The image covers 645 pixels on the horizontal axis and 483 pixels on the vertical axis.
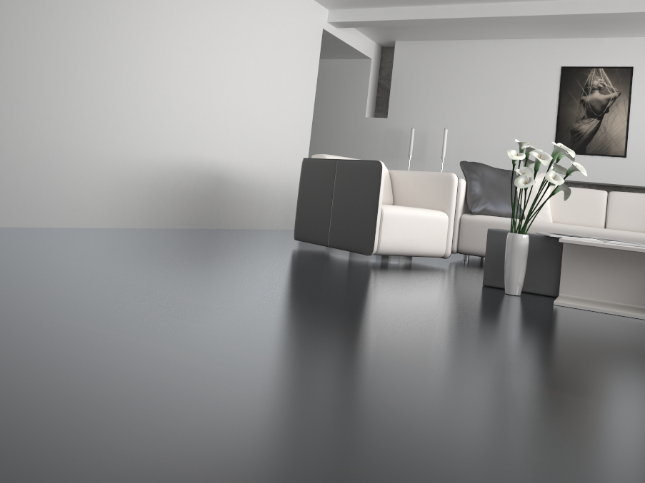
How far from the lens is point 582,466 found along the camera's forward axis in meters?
1.08

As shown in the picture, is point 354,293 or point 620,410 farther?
point 354,293

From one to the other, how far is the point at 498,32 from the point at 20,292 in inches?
251

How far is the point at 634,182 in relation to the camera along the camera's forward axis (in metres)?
6.67

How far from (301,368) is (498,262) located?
2.23 m

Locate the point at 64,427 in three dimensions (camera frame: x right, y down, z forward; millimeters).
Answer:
(-390, 279, 1007)

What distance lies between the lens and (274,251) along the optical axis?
4.15m

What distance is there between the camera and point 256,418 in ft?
3.72

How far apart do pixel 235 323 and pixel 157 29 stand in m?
3.44

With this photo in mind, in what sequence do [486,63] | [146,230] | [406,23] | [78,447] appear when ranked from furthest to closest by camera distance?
[486,63] > [406,23] > [146,230] > [78,447]

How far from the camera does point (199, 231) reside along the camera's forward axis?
513 centimetres

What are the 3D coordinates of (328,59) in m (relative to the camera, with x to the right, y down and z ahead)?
(0.09, -2.47, 8.34)

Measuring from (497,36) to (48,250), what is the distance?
5.86 metres

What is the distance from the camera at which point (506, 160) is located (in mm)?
7283

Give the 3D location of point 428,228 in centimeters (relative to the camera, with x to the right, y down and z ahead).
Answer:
(72, -9, 430)

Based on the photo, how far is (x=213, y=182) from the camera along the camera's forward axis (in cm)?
549

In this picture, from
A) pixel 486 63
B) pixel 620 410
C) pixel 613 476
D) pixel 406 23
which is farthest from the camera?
pixel 486 63

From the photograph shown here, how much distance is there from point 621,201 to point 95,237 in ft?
13.2

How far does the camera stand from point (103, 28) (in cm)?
416

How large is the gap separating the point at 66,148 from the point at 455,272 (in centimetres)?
264

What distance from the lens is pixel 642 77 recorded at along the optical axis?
6585 millimetres

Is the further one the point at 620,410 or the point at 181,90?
the point at 181,90

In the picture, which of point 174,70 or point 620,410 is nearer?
point 620,410
